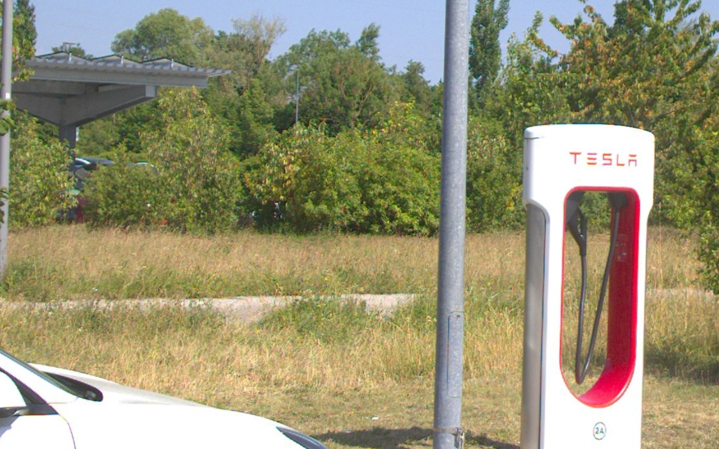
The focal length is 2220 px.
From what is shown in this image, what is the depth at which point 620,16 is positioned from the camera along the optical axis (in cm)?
4252

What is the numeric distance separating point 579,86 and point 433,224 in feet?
20.8

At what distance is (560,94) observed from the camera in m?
41.8

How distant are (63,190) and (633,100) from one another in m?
11.4

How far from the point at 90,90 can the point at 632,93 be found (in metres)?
21.6

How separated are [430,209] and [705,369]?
21.2 meters

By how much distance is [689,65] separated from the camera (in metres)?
41.0

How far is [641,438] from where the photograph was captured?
35.5ft

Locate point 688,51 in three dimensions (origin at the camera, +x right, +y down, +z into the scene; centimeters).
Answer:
(607, -318, 4076)

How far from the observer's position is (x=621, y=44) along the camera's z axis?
4329 cm

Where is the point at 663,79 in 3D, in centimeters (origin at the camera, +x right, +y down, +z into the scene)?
(582, -276, 4216)

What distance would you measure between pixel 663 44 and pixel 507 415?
30.1 m

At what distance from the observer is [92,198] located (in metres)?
35.9

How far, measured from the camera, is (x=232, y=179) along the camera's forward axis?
3583 centimetres

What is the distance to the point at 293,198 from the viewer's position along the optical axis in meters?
37.1

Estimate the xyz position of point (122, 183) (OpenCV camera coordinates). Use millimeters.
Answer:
(-3653, -635, 34371)

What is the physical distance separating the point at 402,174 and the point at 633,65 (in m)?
7.26

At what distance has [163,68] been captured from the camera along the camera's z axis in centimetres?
5772
